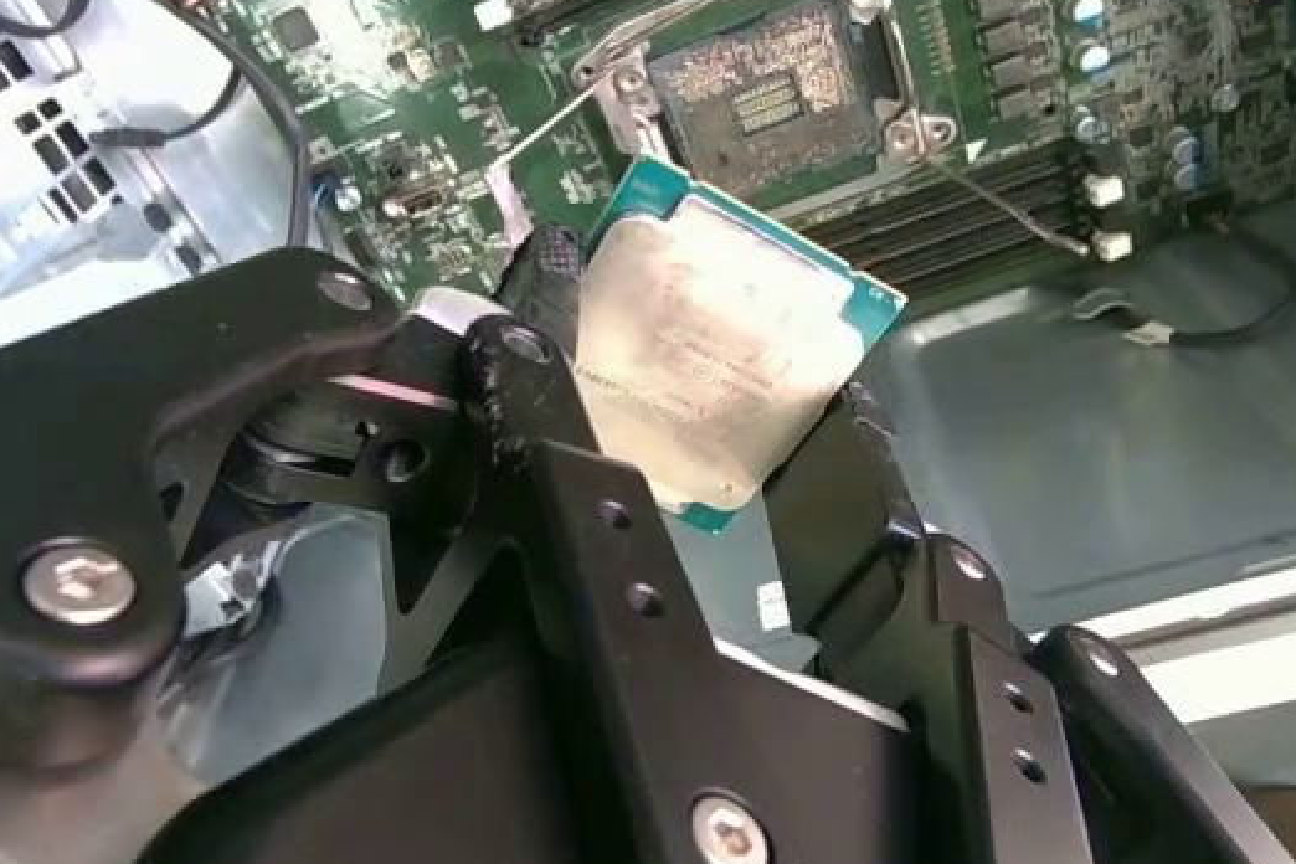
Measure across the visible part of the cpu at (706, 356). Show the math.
Physical span ≈ 4.2 cm
Edge pixels: (581, 284), (817, 421)
Span in the image = √((817 - 581)² + (421 - 284)²) = 273 px
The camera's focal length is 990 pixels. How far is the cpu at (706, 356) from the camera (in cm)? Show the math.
Distance from the camera = focal length · physical span / span in the image = 990 · 4.2 / 273 = 15.2 cm
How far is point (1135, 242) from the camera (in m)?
0.321
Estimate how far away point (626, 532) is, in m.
0.086
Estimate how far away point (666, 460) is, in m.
0.154
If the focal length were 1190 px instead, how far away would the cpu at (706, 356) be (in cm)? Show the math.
Distance from the camera = focal length · physical span / span in the image = 1190 · 4.2 / 273 = 18.3 cm
